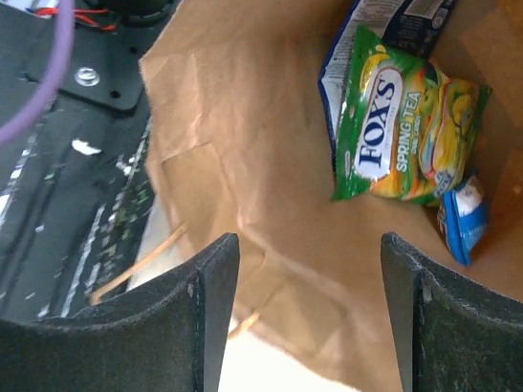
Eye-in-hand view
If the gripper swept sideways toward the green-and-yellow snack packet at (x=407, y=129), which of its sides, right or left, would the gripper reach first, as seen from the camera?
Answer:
Left
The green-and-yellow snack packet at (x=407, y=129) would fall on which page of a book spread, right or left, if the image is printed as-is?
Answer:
Right
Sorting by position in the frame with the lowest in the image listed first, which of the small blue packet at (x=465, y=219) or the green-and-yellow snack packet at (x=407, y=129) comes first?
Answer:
The small blue packet
